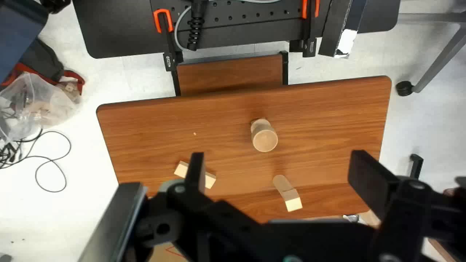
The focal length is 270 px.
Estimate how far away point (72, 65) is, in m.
1.207
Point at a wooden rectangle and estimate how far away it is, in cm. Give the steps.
Position in the image: (326, 115)
Edges: (114, 169), (381, 143)
Span in pixels = sqrt((381 - 114)**2 + (169 - 143)**2) = 268 px
Actual span ~ 59.4 cm
Distance from the camera = focal length * actual span / span in pixels = 270 * 59.4 / 268 = 59.8 cm
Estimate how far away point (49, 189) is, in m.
1.495
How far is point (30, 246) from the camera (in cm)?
169.6
